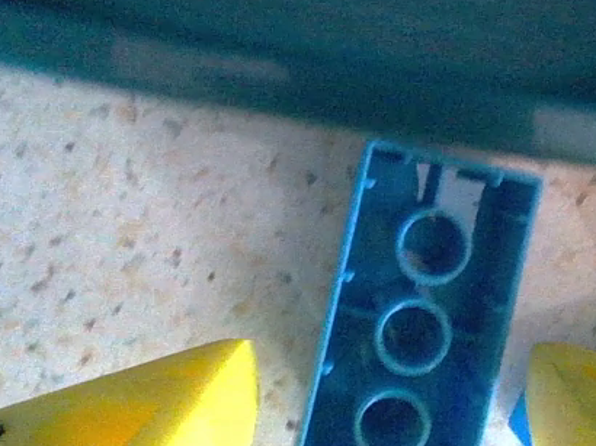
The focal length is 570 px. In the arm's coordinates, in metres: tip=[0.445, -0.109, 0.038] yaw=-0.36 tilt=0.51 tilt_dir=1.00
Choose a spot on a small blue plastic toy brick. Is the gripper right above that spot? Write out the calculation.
Small blue plastic toy brick: pixel (436, 230)
Where the gripper would land: (389, 365)
Error right in the picture ~ 0.010 m
Error up in the picture ~ 0.022 m
Picture right, in the arm's axes = (cos(yaw), sin(yaw)) = (cos(-0.36), sin(-0.36)) = (0.936, -0.352)
Picture up, in the arm's axes = (-sin(yaw), cos(yaw)) = (0.352, 0.936)
Move = error right * picture right + error up * picture up = 0.010 * (0.936, -0.352) + 0.022 * (0.352, 0.936) = (0.017, 0.017) m
New position = tip + move = (0.445, -0.109) + (0.017, 0.017) = (0.462, -0.092) m
Length of the move = sqrt(0.017**2 + 0.017**2) = 0.024 m
Lined up (within 0.02 m)? 0.024 >= 0.02, so no
